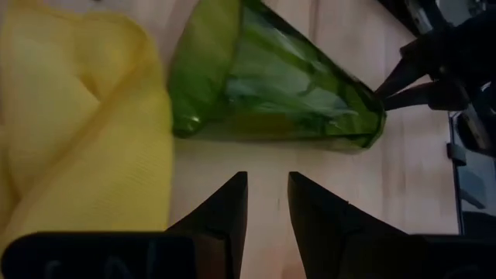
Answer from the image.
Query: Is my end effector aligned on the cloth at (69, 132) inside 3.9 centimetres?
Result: no
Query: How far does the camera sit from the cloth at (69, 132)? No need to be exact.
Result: ~11 centimetres
